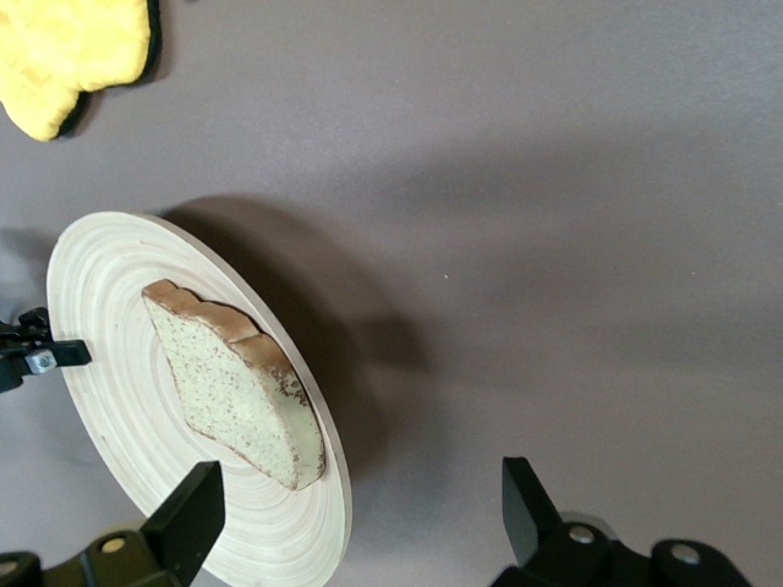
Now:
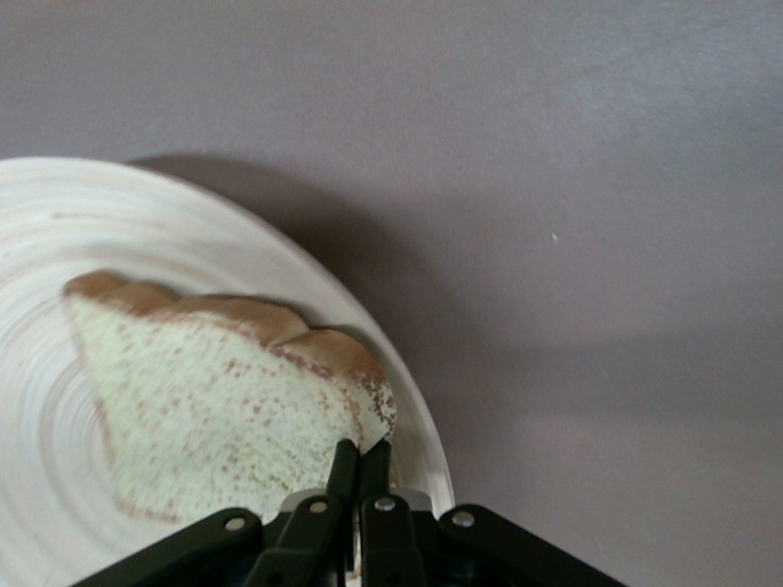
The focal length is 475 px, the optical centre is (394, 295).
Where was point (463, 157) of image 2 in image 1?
[381, 214]
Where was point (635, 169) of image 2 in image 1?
[496, 231]
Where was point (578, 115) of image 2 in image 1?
[454, 190]
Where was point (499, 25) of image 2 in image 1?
[399, 124]
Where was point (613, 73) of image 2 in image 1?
[476, 162]
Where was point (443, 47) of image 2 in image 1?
[365, 138]
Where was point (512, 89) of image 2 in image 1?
[409, 170]
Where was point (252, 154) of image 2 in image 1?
[257, 202]
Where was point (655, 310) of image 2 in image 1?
[516, 335]
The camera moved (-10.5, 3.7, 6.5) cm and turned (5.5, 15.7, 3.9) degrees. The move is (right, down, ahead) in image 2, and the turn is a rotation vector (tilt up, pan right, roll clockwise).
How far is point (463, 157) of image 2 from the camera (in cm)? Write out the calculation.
In image 1: (381, 214)
Lens distortion: small
Without the rotation = (381, 214) rotated by (-5.5, -15.7, -3.9) degrees = (243, 263)
Parallax in x = 243 - 463 = -220 px
Pixels from centre = 243 - 394 = -151 px
Depth = (focal length * move right - pixels from centre * move ahead) / parallax = (475 * (-10.5) - (-151) * 6.5) / (-220) = (-4987.5 - (-981.5)) / (-220) = -4006 / (-220) = 18.2 cm
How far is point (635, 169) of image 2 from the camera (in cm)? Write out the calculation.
In image 1: (496, 231)
Lens distortion: small
Without the rotation = (496, 231) rotated by (-5.5, -15.7, -3.9) degrees = (361, 276)
Parallax in x = 361 - 635 = -274 px
Pixels from centre = 361 - 394 = -33 px
Depth = (focal length * move right - pixels from centre * move ahead) / parallax = (475 * (-10.5) - (-33) * 6.5) / (-274) = (-4987.5 - (-214.5)) / (-274) = -4773 / (-274) = 17.4 cm
